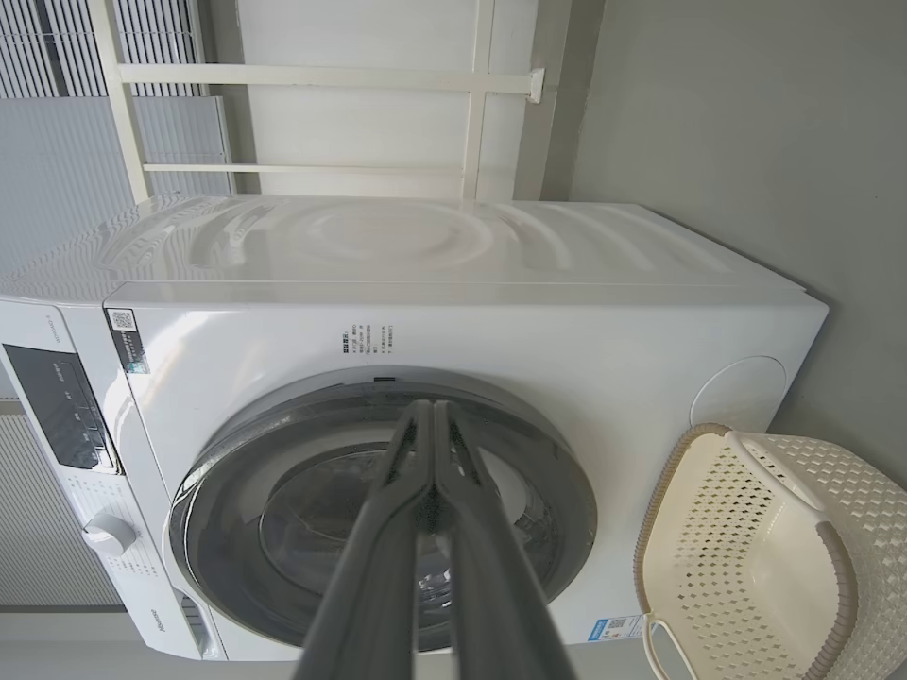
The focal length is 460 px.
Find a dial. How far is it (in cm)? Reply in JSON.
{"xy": [107, 535], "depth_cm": 50.2}
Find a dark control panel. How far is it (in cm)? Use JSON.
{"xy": [62, 405], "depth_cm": 43.8}
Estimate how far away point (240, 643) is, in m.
0.627
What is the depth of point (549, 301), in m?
0.416
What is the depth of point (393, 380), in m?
0.417
